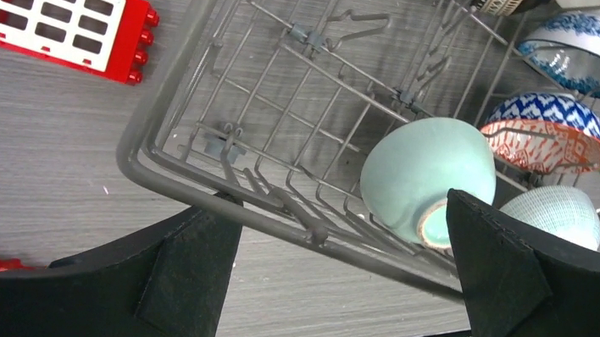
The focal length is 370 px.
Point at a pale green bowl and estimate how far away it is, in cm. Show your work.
Location: (430, 158)
Endpoints: (385, 225), (476, 129)
Span in the image = √((476 − 385)² + (225 − 129)²) = 132 px
Physical span ≈ 10.6 cm
Depth = focal length × physical span / span in the image = 370 × 10.6 / 132 = 29.7 cm
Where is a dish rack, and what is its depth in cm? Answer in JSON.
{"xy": [261, 132], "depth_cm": 33.7}
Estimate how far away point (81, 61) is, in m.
0.256
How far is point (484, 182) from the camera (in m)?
0.283
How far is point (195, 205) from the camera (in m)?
0.118
